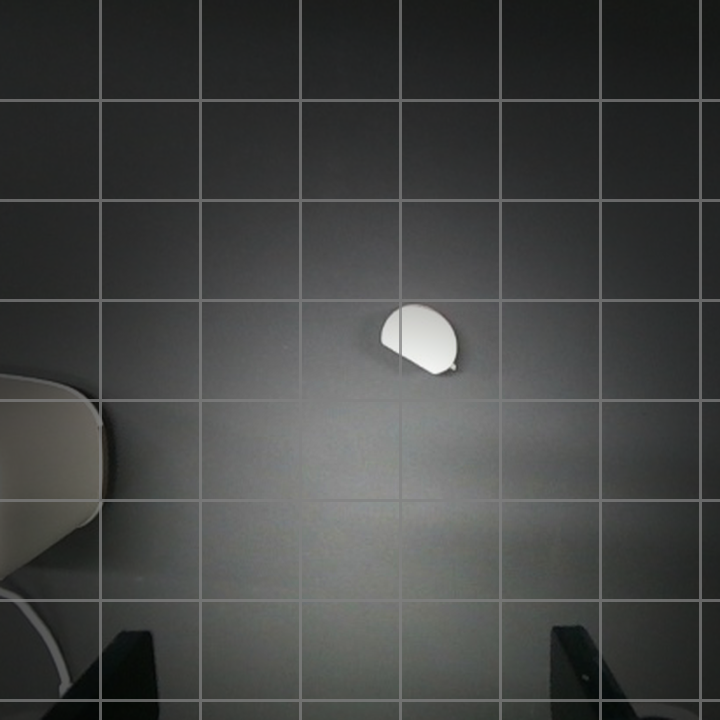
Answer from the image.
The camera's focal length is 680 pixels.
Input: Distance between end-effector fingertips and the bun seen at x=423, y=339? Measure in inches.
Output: 15.5
